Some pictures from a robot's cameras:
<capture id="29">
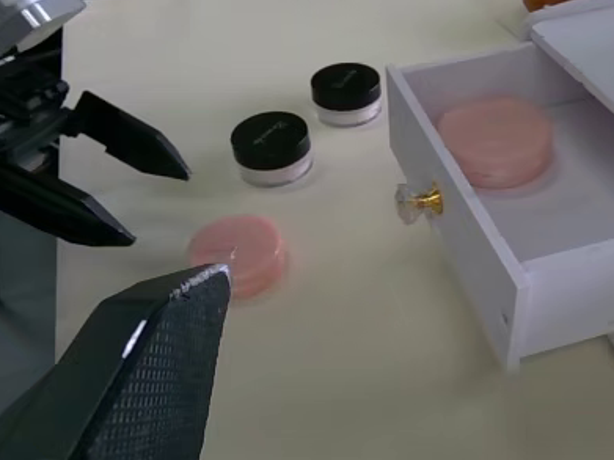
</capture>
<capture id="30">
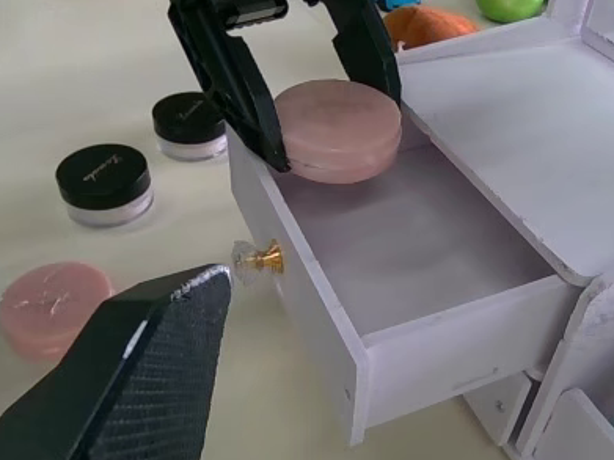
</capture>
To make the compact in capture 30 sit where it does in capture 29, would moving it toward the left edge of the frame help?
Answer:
No
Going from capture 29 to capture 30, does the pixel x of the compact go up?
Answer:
No
